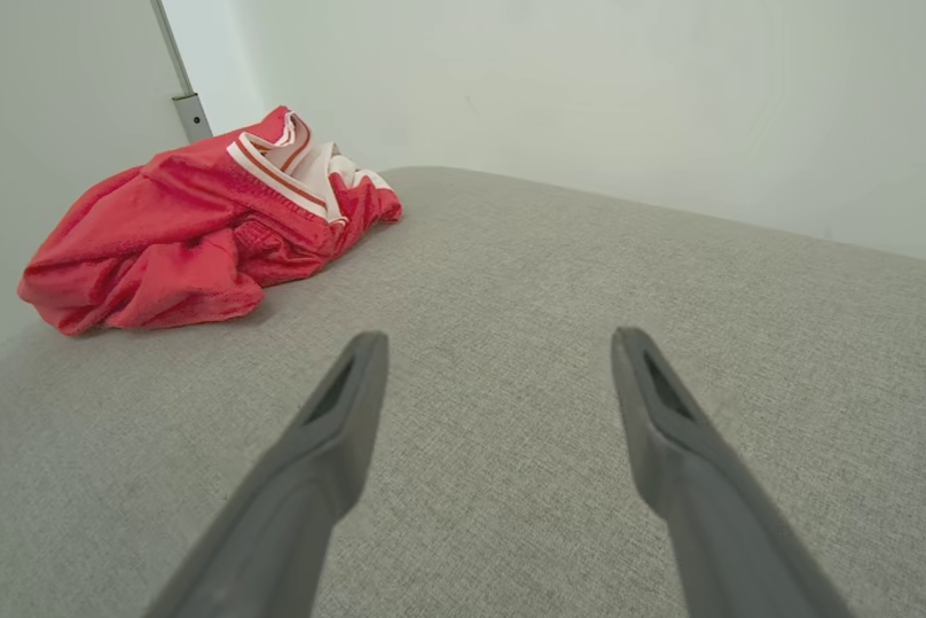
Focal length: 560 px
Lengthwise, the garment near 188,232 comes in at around 23.8 centimeters.
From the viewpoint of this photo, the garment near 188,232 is 35.7 centimeters away.
